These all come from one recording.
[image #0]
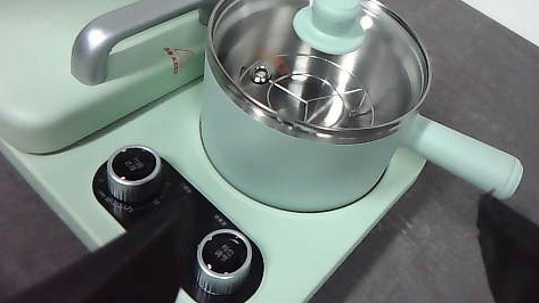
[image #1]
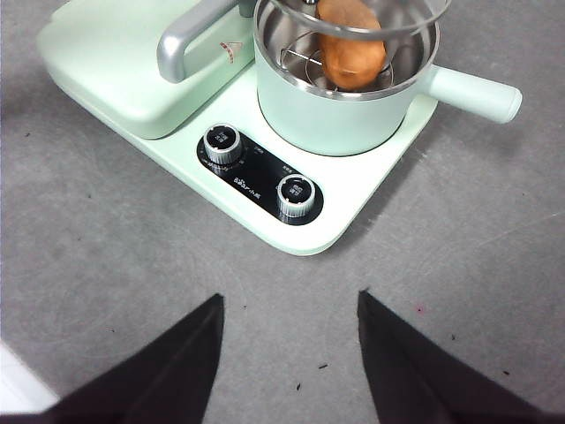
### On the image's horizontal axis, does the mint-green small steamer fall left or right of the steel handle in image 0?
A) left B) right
B

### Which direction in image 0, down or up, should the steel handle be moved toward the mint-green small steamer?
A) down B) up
A

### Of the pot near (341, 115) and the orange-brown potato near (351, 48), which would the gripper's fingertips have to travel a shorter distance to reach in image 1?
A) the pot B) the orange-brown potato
A

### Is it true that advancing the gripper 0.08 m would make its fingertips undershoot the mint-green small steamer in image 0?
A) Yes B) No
A

